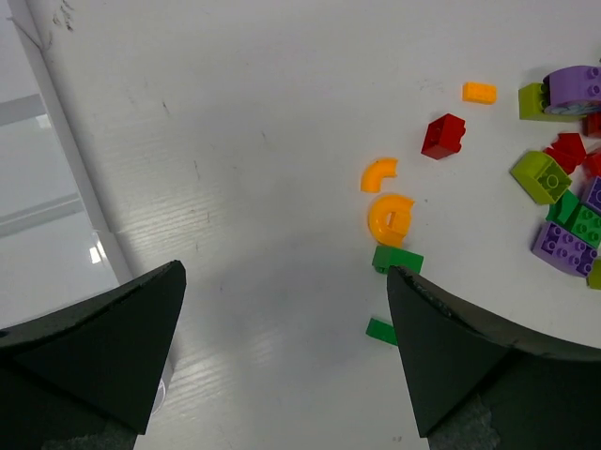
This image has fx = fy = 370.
Q1. Where should a highlight box go to cover the red brick seen at (x=443, y=136), left or right?
A1. Right.

Q2. Should the gripper head right in the camera's view if it wants to get sideways closer to the green brick seen at (x=396, y=258)?
A2. Yes.

